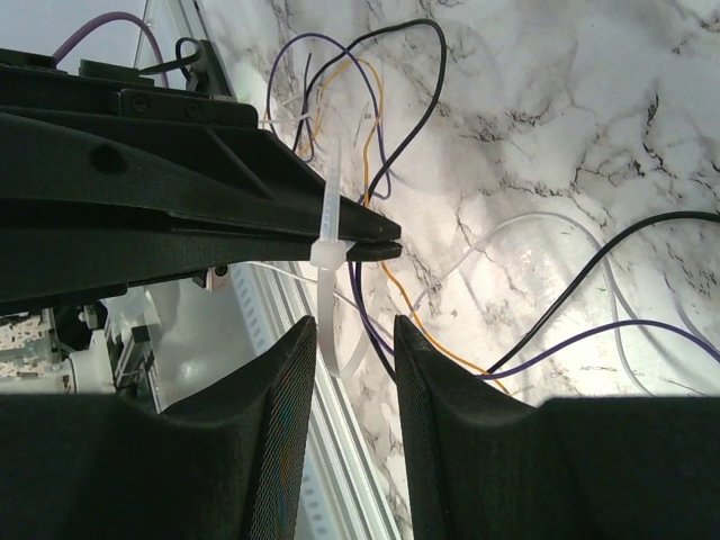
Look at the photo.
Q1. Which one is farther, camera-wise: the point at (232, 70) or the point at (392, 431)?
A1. The point at (232, 70)

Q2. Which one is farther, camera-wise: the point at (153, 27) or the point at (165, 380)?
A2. The point at (165, 380)

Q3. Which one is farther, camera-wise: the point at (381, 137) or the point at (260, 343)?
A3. The point at (260, 343)

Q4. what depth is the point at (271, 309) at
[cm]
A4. Approx. 40.4 centimetres

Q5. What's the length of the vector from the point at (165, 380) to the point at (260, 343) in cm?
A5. Approx. 36.6 centimetres

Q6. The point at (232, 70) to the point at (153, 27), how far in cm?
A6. Approx. 27.0 centimetres

